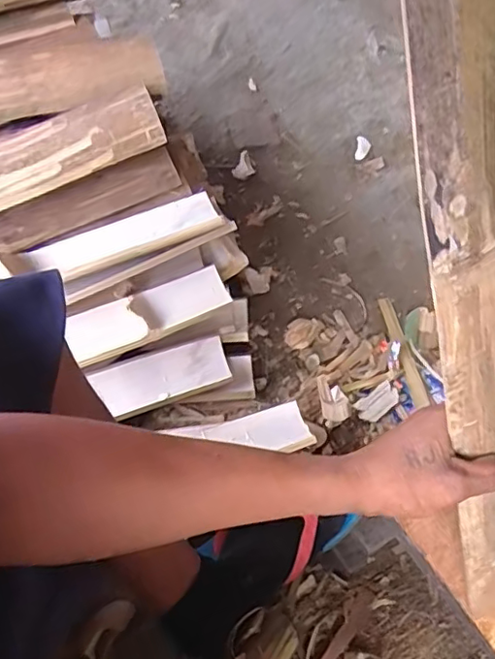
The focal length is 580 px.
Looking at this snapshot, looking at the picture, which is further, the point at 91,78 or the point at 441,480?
the point at 91,78

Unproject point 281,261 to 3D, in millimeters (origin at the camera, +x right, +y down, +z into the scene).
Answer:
(56, -100, 912)

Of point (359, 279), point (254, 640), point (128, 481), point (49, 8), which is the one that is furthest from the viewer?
point (359, 279)

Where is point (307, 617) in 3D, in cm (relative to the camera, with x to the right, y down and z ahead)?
(7.0, 33.4, 62.5)

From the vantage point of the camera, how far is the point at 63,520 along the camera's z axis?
299mm

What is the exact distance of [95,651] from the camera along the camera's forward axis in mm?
600

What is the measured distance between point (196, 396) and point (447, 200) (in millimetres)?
512

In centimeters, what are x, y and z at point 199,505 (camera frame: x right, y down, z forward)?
(-2.8, 10.7, 33.6)

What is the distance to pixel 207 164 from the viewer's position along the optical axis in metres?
1.02

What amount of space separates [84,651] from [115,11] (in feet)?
4.22

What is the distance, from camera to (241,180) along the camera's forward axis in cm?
99.9

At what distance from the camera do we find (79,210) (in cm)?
66.7

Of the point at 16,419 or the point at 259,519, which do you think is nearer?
the point at 16,419

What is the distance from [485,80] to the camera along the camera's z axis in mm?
255

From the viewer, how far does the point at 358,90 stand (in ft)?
3.69

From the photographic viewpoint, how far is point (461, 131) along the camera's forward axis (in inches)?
10.23

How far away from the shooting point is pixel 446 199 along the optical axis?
27.4cm

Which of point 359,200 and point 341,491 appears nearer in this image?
point 341,491

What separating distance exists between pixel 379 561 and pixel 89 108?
0.60 metres

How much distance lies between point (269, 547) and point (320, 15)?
3.713 ft

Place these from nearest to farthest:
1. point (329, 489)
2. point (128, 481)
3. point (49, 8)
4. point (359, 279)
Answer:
point (128, 481) → point (329, 489) → point (49, 8) → point (359, 279)

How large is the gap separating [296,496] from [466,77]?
243mm

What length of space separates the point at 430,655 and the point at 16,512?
53.3 cm
